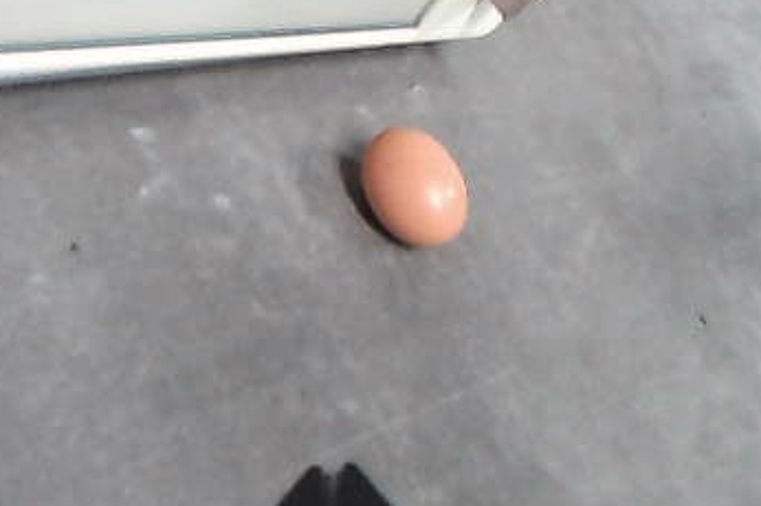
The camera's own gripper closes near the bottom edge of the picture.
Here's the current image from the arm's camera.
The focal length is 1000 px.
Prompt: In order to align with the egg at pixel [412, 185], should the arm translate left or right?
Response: Right.

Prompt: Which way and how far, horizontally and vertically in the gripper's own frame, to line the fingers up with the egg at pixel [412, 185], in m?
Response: Right: 0.034 meters and down: 0.059 meters.

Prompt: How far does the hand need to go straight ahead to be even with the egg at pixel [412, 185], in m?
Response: 0.328 meters.

